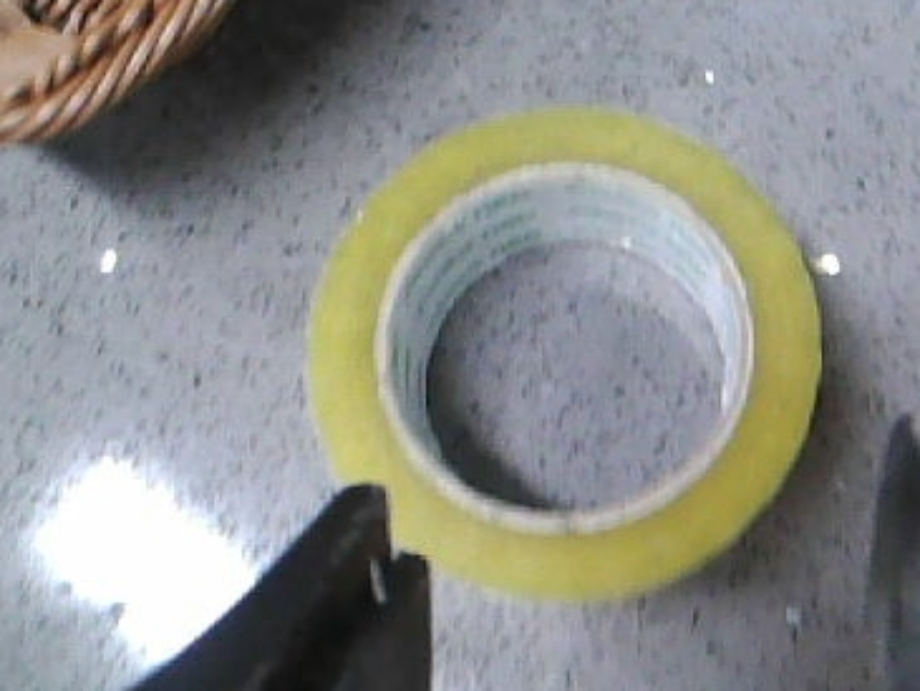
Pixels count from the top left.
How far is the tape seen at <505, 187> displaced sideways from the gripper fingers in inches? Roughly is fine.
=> Left 1 in
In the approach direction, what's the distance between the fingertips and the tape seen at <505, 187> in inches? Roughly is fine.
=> 7 in
